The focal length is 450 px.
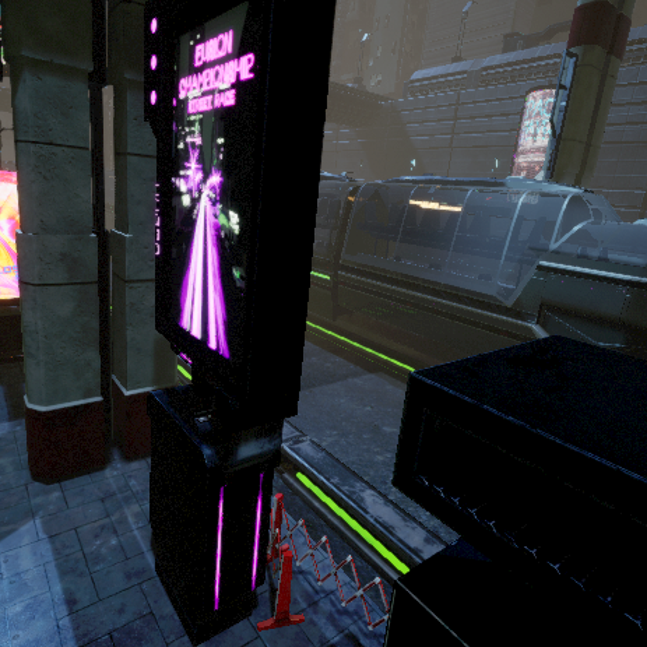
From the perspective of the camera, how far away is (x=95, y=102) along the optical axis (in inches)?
229

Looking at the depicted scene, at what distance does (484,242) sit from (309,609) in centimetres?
945

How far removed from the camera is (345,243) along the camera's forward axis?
1503 centimetres

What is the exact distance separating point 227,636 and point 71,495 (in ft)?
10.3

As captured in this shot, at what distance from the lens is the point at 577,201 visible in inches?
587

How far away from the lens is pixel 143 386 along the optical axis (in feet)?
22.6

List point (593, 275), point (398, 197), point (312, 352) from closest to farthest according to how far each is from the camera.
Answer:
point (593, 275)
point (312, 352)
point (398, 197)

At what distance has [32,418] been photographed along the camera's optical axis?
19.9ft

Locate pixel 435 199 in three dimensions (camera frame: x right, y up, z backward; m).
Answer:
(8.00, 9.10, -32.74)

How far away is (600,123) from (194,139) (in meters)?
15.0

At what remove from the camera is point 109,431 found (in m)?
7.24

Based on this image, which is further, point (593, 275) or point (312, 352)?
point (312, 352)

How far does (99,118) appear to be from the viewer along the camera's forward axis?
587 cm

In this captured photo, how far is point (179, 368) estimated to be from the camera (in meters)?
13.0

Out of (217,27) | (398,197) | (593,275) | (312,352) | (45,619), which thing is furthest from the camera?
(398,197)

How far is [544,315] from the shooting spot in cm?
1069

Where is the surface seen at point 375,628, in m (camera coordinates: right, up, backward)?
(0.53, -3.25, -5.00)

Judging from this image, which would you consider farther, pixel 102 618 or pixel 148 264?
pixel 148 264

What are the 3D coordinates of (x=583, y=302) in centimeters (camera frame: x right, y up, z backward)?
(546, 48, -990)

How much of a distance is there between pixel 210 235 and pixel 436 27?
50.0 meters

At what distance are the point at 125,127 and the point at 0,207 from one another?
21.2m

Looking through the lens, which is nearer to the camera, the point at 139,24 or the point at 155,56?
the point at 155,56

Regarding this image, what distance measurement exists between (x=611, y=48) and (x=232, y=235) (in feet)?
51.0
